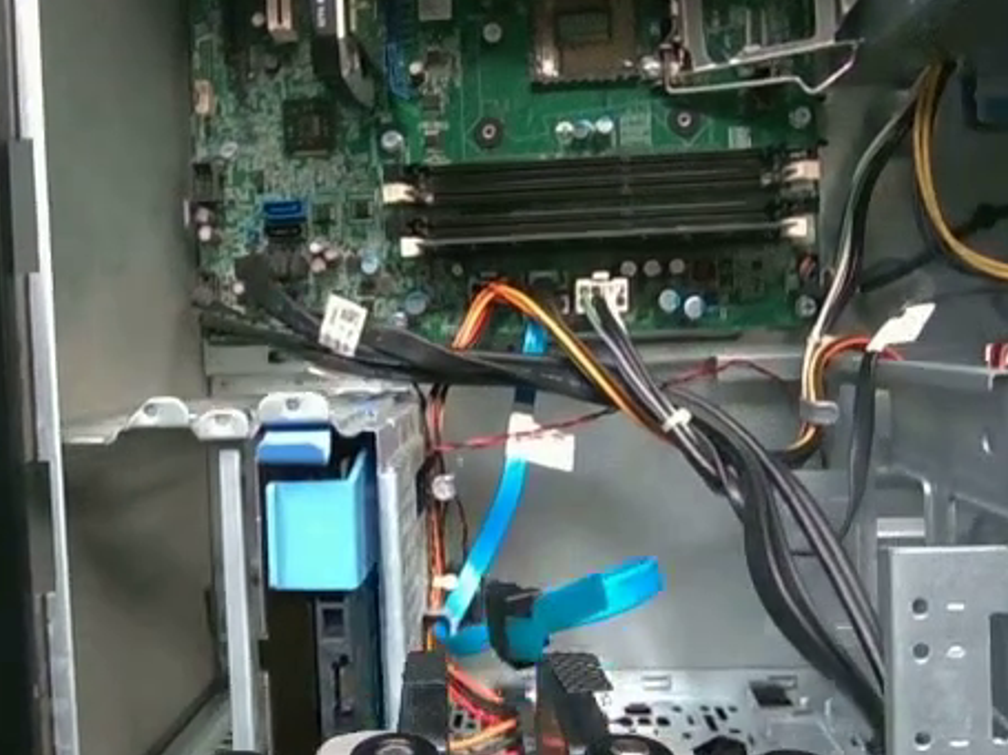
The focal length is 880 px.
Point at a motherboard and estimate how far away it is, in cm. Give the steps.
Position in the image: (526, 49)
Edges: (196, 76), (829, 76)
Apparent size = 829 - 196 = 633 px
Real size ~ 24.2 cm
Distance from the camera = focal length * real size / apparent size = 880 * 24.2 / 633 = 33.6 cm
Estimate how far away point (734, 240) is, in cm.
33.4
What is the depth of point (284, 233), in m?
0.345
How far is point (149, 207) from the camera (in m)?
0.319
